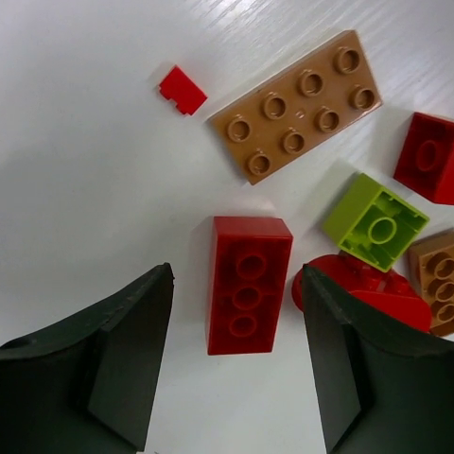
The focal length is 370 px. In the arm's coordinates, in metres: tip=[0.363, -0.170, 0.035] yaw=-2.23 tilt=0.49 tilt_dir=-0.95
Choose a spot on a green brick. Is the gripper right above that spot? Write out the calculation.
Green brick: pixel (374, 226)
Spot straight below the gripper: (233, 264)
Offset right in the picture: about 0.065 m
Offset up in the picture: about 0.010 m
Picture right, in the arm's axes = (cos(yaw), sin(yaw)) = (cos(-2.23), sin(-2.23)) = (-0.612, -0.790)
Picture up, in the arm's axes = (-sin(yaw), cos(yaw)) = (0.790, -0.612)
Move = offset right * picture right + offset up * picture up = 0.065 * (-0.612, -0.790) + 0.010 * (0.790, -0.612) = (-0.032, -0.057) m
Target = tip + move = (0.363, -0.170) + (-0.032, -0.057) = (0.331, -0.227) m
Distance to move = sqrt((-0.032)^2 + (-0.057)^2) = 0.065 m
Lined up (within 0.02 m)? 0.065 >= 0.02, so no
